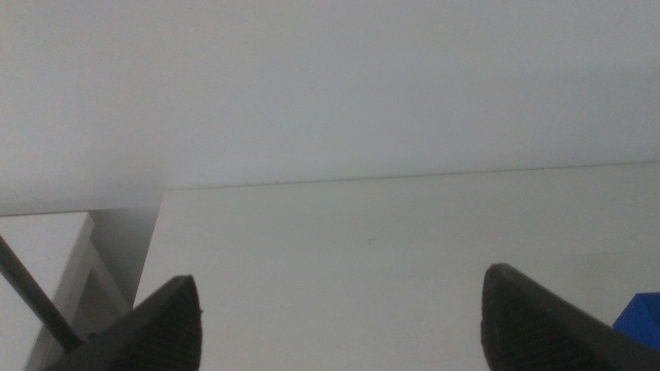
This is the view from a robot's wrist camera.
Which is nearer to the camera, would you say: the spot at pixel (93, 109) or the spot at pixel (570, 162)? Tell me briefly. The spot at pixel (93, 109), it seems.
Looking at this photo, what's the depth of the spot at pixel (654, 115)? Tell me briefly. Approximately 65.9 cm.
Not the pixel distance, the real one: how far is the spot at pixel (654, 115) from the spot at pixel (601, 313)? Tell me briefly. That's roughly 31.3 cm.
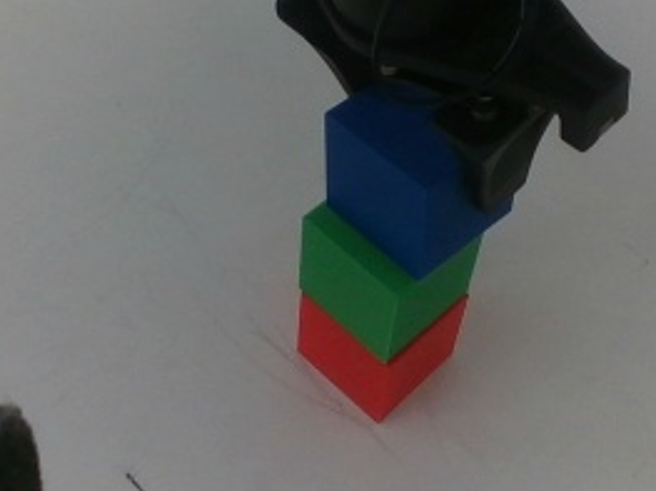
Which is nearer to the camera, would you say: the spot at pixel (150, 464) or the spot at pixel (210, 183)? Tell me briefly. The spot at pixel (150, 464), it seems.
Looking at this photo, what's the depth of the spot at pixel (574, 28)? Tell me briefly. Approximately 29.5 cm.
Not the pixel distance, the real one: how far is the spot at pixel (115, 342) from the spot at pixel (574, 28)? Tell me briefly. That's roughly 27.8 cm.
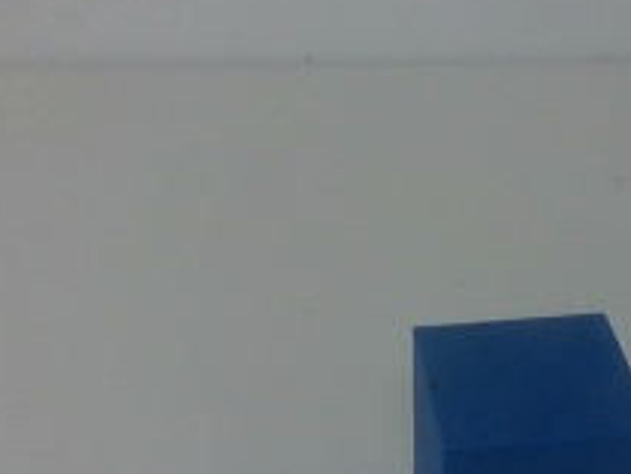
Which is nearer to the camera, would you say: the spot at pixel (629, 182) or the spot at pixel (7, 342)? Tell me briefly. The spot at pixel (7, 342), it seems.
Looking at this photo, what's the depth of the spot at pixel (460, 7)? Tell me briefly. Approximately 62.8 cm.
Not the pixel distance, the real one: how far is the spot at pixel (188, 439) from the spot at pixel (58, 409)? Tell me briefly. That's roughly 4.4 cm.
